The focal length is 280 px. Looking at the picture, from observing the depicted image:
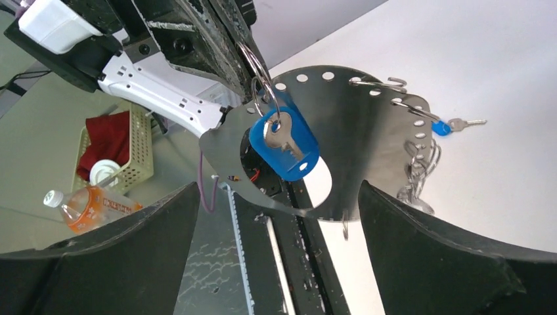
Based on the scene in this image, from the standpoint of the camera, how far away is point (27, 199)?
121.2cm

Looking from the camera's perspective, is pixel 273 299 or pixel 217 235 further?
pixel 217 235

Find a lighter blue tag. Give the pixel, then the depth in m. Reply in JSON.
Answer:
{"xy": [441, 128], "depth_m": 0.469}

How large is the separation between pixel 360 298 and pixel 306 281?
8.7cm

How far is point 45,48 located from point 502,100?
0.691 m

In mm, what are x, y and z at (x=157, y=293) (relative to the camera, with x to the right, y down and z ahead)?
(-43, 48, 99)

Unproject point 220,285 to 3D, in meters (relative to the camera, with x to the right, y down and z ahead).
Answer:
(-0.111, 0.234, 0.518)

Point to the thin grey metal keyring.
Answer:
(355,131)

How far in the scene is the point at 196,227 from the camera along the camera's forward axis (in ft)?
1.975

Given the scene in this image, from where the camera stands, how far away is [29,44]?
1.238 feet

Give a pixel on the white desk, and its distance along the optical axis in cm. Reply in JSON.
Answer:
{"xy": [499, 59], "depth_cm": 48.6}

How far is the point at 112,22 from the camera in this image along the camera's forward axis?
25.5 cm

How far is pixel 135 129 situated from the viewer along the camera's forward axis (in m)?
0.762

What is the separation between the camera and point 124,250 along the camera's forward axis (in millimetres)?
78

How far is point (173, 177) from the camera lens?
2.327 feet

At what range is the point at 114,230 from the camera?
8.6 centimetres

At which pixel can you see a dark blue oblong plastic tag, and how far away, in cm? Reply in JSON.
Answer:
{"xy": [291, 170], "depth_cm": 11.5}

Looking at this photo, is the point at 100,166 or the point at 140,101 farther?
the point at 100,166

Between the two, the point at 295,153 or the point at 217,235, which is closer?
the point at 295,153

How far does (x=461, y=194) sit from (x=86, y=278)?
475 millimetres

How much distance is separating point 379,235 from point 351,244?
0.362 meters
